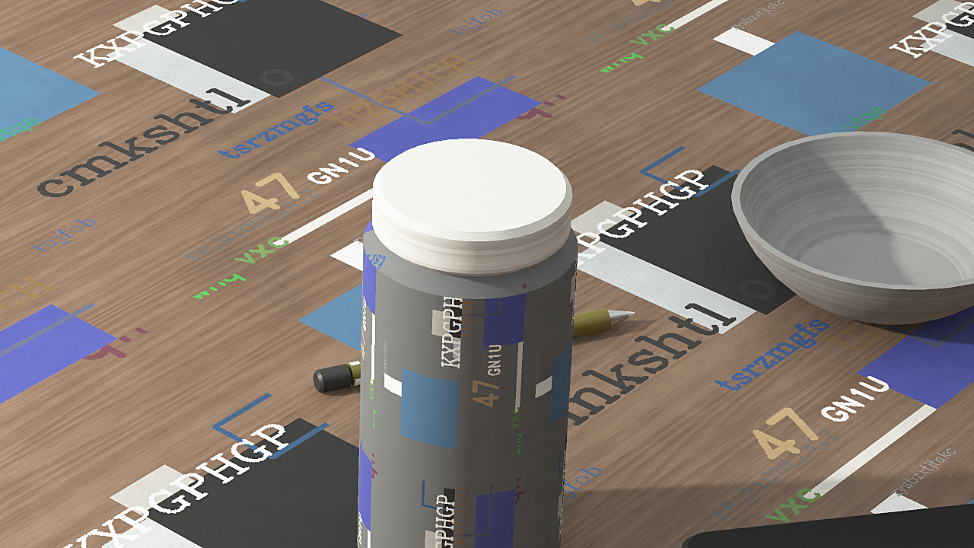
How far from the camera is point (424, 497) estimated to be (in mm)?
986

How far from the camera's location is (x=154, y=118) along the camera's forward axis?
50.12 inches

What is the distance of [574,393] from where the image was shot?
1118 mm

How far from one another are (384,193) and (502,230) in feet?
0.129

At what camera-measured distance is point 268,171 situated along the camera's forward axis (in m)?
1.241

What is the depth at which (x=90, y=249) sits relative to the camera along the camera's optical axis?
118.7cm

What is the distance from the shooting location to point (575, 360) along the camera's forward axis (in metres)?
1.135

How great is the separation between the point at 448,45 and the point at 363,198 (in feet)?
0.429

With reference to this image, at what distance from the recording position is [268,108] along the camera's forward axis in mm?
1283

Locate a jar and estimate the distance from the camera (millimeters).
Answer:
(466,348), 956 millimeters

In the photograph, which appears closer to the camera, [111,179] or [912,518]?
[912,518]

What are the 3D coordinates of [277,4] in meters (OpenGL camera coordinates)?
(-0.088, 0.112, -1.360)

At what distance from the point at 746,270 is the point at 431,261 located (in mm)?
269

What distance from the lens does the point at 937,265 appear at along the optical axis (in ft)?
3.909

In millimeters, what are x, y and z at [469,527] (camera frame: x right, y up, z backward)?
(-5, -77, -989)

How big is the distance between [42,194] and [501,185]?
30.7 centimetres

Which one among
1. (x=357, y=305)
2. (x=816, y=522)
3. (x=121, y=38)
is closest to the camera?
(x=816, y=522)

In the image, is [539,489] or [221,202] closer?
[539,489]
